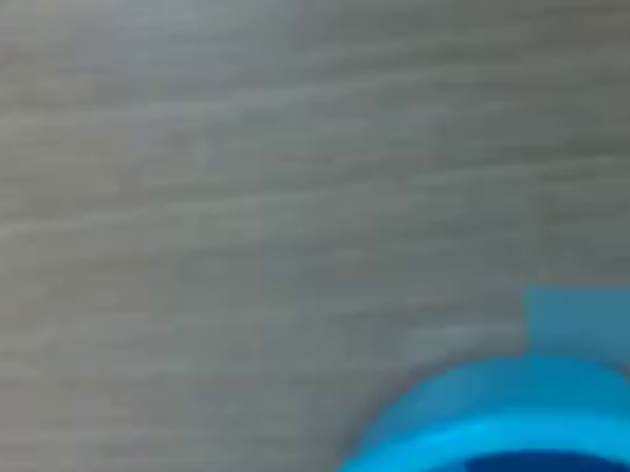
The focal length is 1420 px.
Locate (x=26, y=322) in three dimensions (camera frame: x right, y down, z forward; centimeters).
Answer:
(-5.8, 1.8, 29.6)

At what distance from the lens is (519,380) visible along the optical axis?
25.1 centimetres

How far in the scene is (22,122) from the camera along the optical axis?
289 mm

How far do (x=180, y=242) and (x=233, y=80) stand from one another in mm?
35

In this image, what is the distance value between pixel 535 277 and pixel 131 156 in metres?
0.08

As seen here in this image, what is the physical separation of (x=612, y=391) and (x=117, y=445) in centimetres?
10.7

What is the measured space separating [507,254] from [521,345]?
0.062 ft

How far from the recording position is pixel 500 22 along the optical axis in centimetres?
27.5

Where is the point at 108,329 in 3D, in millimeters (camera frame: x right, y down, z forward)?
(-42, 19, 294)

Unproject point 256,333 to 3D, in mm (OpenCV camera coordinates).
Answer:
(-12, 20, 291)

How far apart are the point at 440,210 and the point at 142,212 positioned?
6.0cm

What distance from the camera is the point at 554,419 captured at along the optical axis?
21.1cm

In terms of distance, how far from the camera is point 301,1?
0.916 ft

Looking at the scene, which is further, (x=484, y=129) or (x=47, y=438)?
(x=47, y=438)

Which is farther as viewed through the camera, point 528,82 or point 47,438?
point 47,438

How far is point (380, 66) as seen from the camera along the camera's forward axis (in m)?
0.28

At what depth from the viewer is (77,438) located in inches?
11.75

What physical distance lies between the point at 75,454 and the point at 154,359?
2.7 cm

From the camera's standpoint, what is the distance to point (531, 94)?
276 millimetres

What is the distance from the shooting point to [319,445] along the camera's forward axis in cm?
29.3
